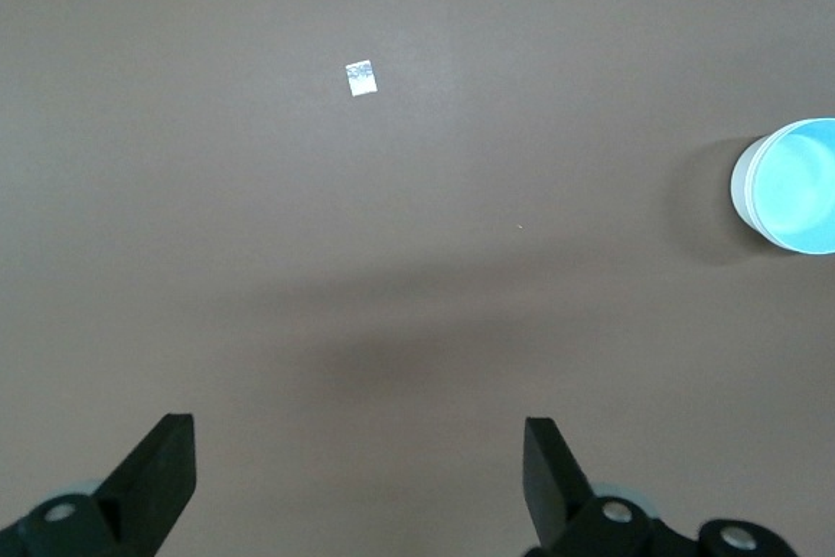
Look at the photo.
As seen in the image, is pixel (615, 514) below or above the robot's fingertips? below
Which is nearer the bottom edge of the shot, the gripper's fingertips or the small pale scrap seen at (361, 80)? the gripper's fingertips
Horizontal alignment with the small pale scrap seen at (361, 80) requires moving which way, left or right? left
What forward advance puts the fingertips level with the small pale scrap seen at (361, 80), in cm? 38.3
